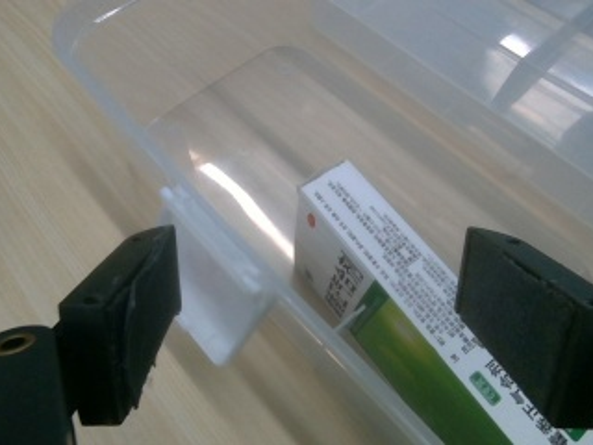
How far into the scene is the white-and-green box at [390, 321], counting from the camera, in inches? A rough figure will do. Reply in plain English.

In this image, the depth of the white-and-green box at [390, 321] is roughly 7 inches.

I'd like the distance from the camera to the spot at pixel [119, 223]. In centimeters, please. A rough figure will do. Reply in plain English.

The spot at pixel [119, 223] appears at a camera distance of 27 centimeters.

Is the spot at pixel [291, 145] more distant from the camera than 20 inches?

nope

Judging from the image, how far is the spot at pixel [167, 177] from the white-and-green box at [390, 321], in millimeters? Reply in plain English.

The distance from the spot at pixel [167, 177] to the white-and-green box at [390, 321] is 112 millimeters.

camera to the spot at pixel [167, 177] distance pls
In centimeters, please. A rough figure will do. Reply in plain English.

In camera coordinates, the spot at pixel [167, 177] has a depth of 17 centimeters.

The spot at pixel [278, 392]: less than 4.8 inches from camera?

nope

